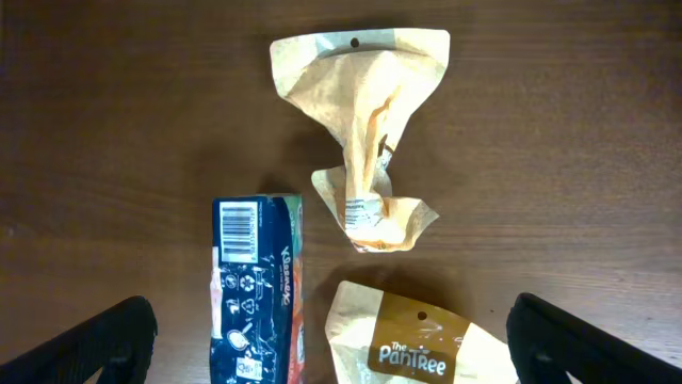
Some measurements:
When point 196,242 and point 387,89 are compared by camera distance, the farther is point 196,242.
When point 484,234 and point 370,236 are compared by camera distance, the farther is point 484,234.
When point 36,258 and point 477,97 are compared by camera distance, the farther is point 36,258.
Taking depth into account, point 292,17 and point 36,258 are 38.5 centimetres apart.
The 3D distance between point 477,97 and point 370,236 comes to 15.8 centimetres.
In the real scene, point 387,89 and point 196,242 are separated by 23.7 centimetres, point to point.
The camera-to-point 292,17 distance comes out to 33.3 centimetres.
